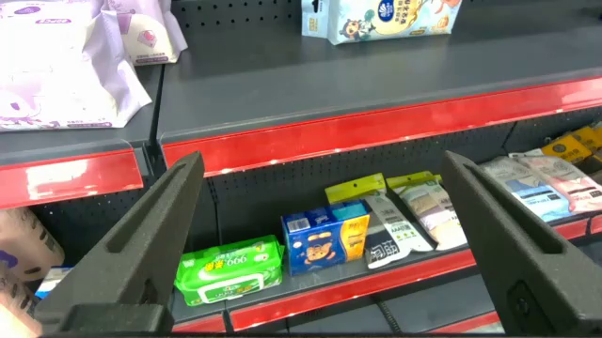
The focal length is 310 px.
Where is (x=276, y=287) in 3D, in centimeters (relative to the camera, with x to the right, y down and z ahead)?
(-4.8, 22.9, 62.0)

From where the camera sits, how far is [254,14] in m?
0.522

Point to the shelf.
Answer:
[377, 112]

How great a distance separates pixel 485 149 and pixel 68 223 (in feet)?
3.594

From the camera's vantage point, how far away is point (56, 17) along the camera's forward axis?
263mm

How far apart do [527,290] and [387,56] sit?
410 millimetres

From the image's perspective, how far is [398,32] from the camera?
474 mm

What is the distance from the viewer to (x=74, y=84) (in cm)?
28.1

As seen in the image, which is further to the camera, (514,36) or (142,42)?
(514,36)

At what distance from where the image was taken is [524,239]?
0.084 meters

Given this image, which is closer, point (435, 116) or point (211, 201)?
point (435, 116)

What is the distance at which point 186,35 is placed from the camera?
0.512 m

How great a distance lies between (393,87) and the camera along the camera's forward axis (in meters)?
0.362

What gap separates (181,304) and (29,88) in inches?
18.23

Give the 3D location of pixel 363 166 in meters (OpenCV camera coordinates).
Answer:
(0.162, -0.020, 0.783)

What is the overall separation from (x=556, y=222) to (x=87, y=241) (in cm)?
111.9

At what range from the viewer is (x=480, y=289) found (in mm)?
999

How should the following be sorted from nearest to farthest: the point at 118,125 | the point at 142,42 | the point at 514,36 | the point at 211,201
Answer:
1. the point at 118,125
2. the point at 142,42
3. the point at 514,36
4. the point at 211,201
